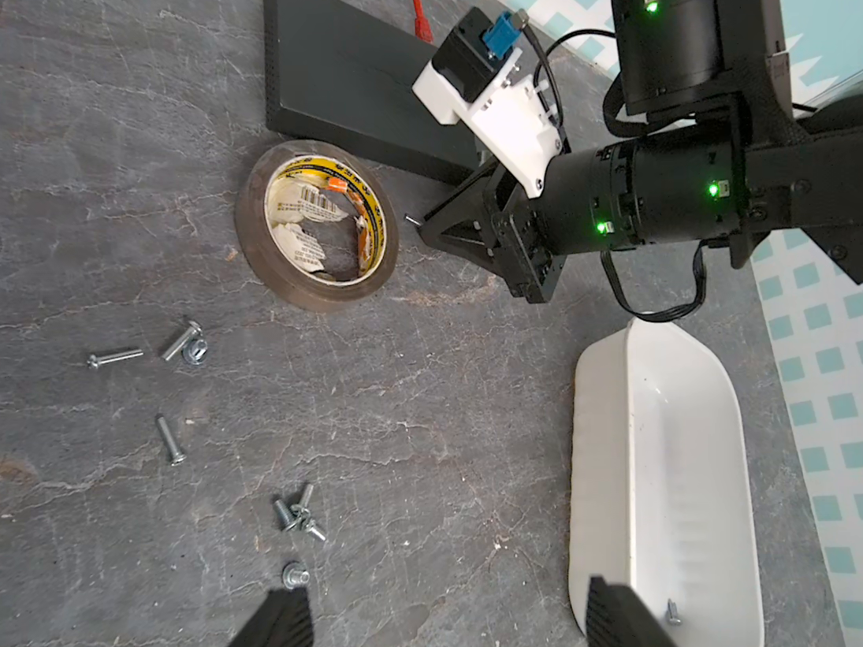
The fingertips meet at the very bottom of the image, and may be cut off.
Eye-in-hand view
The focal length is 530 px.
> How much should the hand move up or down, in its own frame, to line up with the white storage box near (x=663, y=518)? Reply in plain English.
The gripper should go 0.26 meters down.
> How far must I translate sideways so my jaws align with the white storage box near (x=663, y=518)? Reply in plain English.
Probably 0.19 meters to the right.
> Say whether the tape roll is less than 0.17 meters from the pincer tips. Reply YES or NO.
NO.
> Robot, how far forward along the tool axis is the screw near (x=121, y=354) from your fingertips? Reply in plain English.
0.16 meters.
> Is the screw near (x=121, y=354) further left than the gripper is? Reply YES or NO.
YES.
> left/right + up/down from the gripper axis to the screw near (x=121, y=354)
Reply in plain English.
It's 0.15 meters to the left and 0.04 meters down in the gripper's frame.
